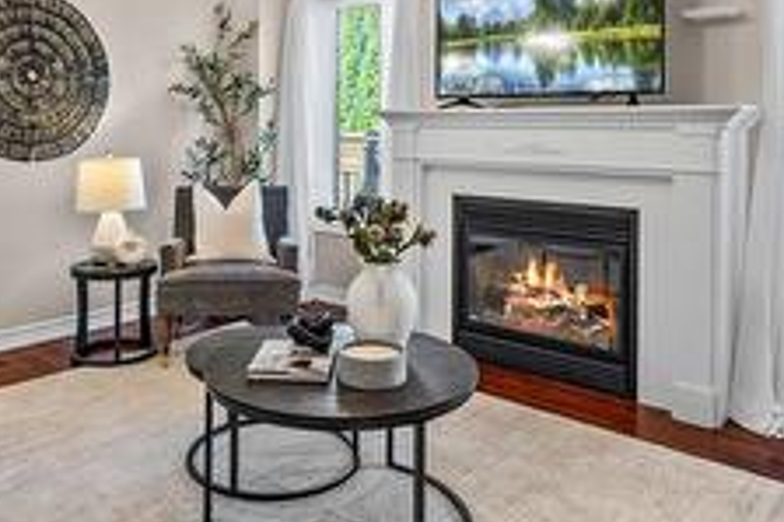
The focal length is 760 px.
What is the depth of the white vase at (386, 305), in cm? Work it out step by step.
Endpoints: (384, 263), (384, 344)
Actual span ≈ 25.2 cm
Span in the image = 344 − 263 = 81 px
Depth = focal length × actual span / span in the image = 760 × 25.2 / 81 = 236.4 cm
